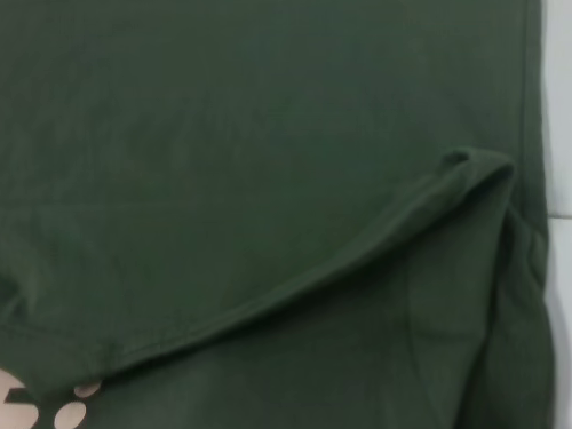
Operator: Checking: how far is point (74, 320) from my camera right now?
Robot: Roughly 31.8 centimeters.
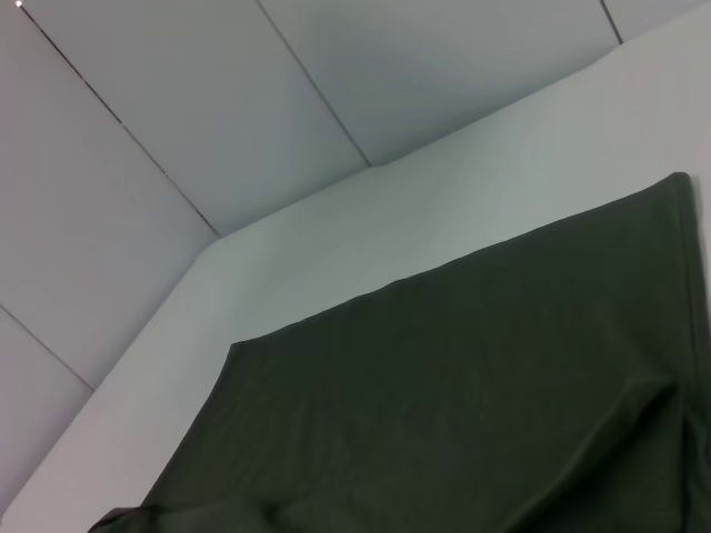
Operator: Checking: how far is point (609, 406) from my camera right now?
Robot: Roughly 41.2 centimeters.
